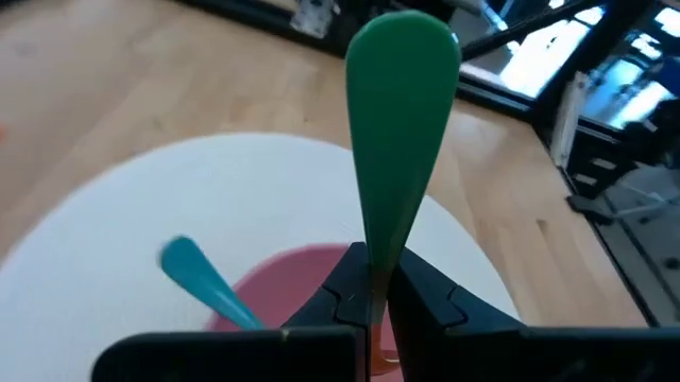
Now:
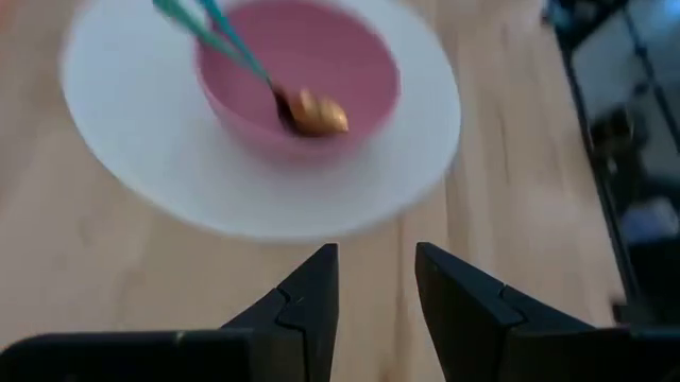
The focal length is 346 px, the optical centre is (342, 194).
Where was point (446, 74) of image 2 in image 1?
[502, 296]
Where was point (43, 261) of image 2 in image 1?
out of view
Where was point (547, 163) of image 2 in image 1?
out of view
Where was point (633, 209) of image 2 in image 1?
out of view
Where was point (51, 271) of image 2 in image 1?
out of view
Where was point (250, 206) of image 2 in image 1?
out of view
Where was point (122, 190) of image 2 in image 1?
out of view
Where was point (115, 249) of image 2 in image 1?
out of view
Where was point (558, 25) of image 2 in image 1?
[587, 212]
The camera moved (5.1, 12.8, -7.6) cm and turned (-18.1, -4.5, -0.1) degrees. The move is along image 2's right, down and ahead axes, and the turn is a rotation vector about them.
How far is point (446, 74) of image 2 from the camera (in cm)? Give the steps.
Match in image 1: (502, 296)
Lens distortion: small
With the camera's turn undone = (502, 296) rotated by (18.1, 4.5, 0.1) degrees = (529, 186)
Disparity in y = 186 − 74 = 112 px
Pixels from centre = 186 − 194 = -8 px
Depth = (focal length × move down − pixels from centre × move ahead) ÷ disparity = (346 × 12.8 − (-8) × (-7.6)) ÷ 112 = (4428.8 − 60.8) ÷ 112 = 4368 ÷ 112 = 39.0 cm
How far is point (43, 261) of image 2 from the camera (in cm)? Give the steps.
Match in image 1: out of view, so can't triangulate
Estimated depth ≈ 21.7 cm
